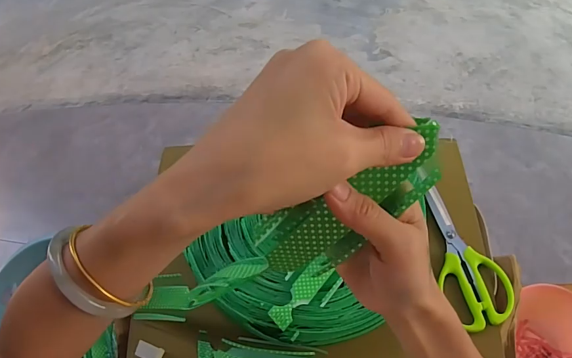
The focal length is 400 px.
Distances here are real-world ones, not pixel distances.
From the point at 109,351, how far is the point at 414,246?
1.387ft

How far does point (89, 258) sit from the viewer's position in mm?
170

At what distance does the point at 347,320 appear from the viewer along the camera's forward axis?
0.383m

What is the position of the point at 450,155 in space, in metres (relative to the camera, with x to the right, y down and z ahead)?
(0.235, -0.037, 0.547)

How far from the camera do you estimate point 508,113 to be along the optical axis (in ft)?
4.261

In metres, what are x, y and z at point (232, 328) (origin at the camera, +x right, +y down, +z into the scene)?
(-0.063, 0.167, 0.431)

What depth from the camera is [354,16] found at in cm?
169.0

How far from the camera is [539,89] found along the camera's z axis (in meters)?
1.391

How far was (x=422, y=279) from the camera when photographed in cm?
21.3

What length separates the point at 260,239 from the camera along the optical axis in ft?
0.775

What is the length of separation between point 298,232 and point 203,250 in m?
0.232

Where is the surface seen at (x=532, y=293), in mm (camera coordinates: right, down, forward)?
(445, 202, 612)

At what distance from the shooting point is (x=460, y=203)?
504 millimetres

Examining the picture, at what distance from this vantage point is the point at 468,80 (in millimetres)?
1411
